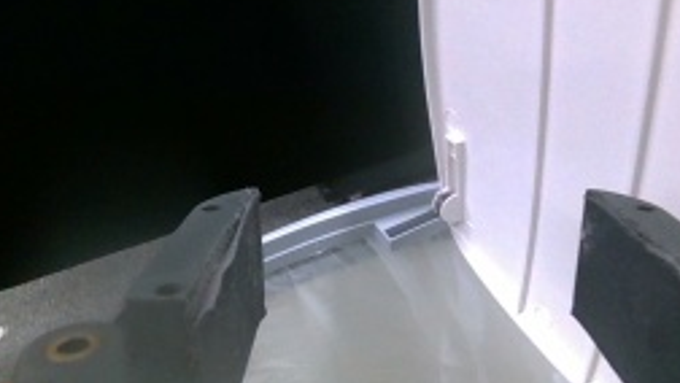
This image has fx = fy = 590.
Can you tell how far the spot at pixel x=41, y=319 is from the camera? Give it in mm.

Roughly 1475 millimeters from the viewpoint.

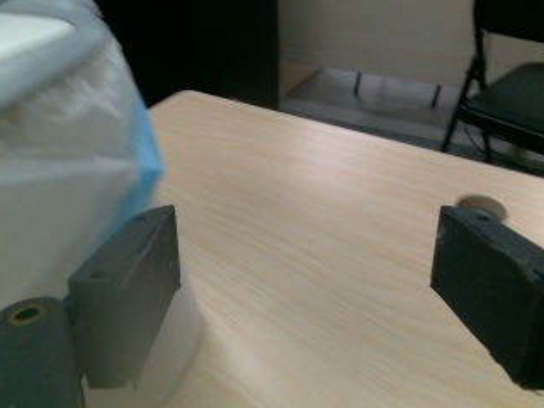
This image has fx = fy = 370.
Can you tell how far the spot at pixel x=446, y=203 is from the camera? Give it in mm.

Roughly 407 millimeters from the viewpoint.

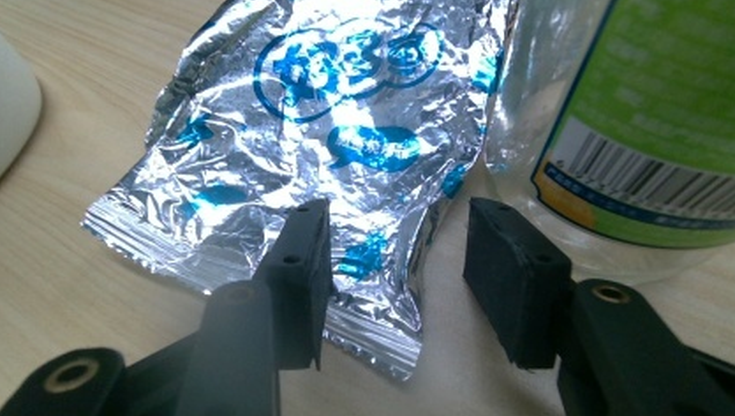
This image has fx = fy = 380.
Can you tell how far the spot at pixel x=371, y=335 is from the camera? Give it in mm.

Roughly 102 millimeters from the viewpoint.

